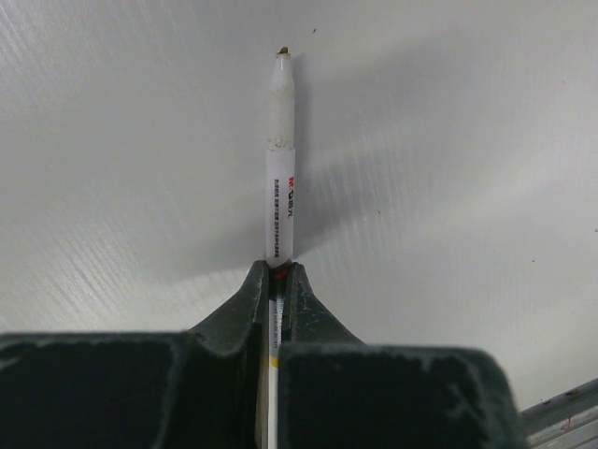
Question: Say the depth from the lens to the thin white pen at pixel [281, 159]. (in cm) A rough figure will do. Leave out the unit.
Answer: 13

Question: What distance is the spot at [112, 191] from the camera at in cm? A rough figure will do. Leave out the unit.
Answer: 13

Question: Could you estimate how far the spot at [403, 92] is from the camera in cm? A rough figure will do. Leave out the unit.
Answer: 14

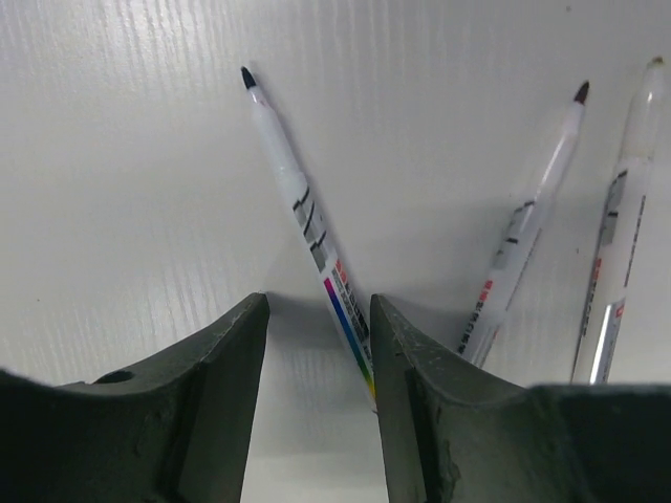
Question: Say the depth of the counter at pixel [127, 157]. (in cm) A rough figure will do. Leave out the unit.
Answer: 14

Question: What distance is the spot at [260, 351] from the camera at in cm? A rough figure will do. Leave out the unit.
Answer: 14

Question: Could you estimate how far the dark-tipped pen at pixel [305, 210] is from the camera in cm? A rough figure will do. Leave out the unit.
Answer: 14

